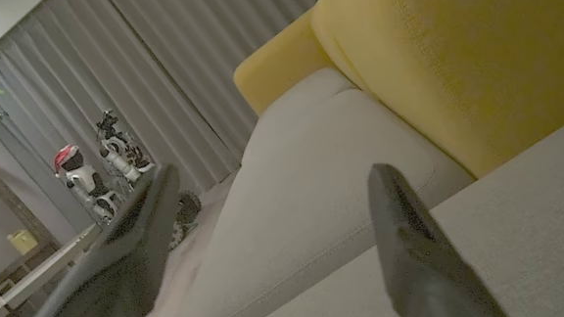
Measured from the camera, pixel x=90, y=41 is 3.850 meters away.
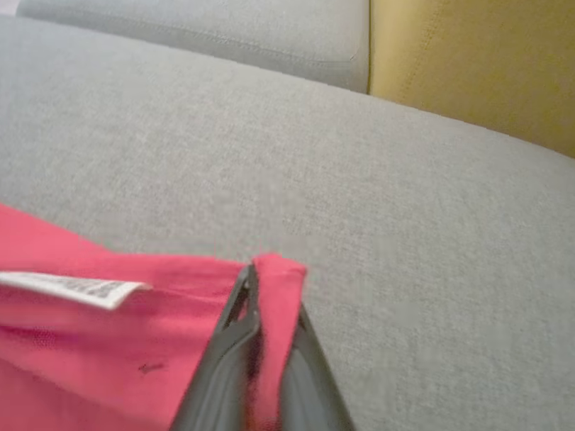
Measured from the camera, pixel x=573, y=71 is 0.417 meters away.
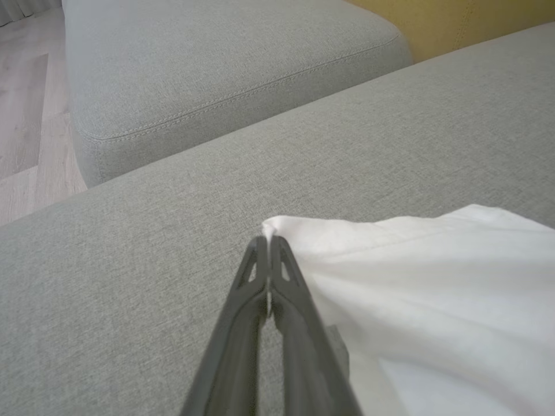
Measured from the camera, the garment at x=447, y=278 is 0.129 meters away.
